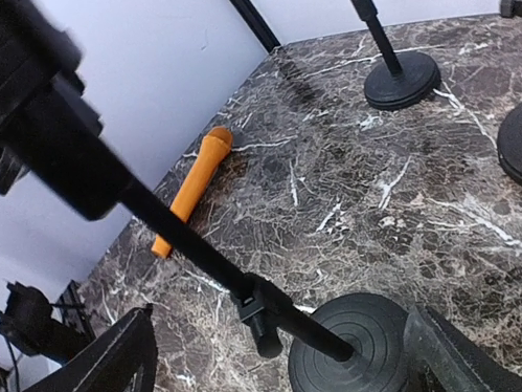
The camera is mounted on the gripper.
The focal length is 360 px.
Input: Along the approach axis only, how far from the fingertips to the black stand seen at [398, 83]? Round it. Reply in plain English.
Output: Only counting the approach direction, the black stand seen at [398, 83] is forward of the fingertip plane by 37 centimetres.
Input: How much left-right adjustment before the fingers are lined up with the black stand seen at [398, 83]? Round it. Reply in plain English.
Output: The lateral shift required before the jaws line up with the black stand seen at [398, 83] is 15 centimetres right.
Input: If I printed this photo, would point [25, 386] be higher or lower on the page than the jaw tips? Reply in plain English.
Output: In the photo, point [25, 386] appears lower than the jaw tips.
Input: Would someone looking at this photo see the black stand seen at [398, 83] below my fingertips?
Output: No.
